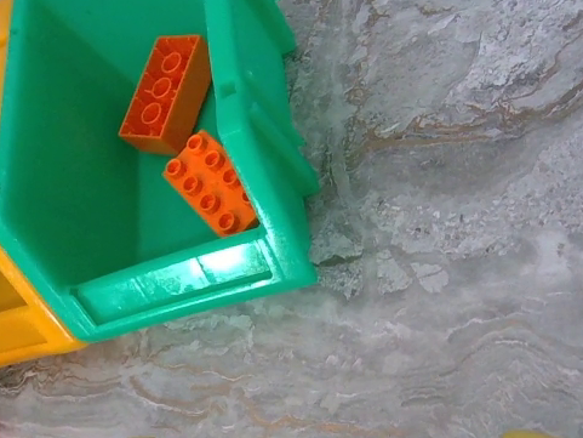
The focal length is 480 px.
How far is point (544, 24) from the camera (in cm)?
20.8
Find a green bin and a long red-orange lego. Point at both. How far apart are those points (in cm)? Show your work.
Green bin: pixel (114, 250), depth ≈ 24.2 cm
Long red-orange lego: pixel (173, 84), depth ≈ 25.8 cm
Gap across the image ≈ 9.5 cm
Depth gap = 25.8 − 24.2 = 1.6 cm
Total distance = √(gap across the image² + depth gap²) = √(9.5² + 1.6²) = 9.6 cm
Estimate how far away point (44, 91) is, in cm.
22.5
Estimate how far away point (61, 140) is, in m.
0.228
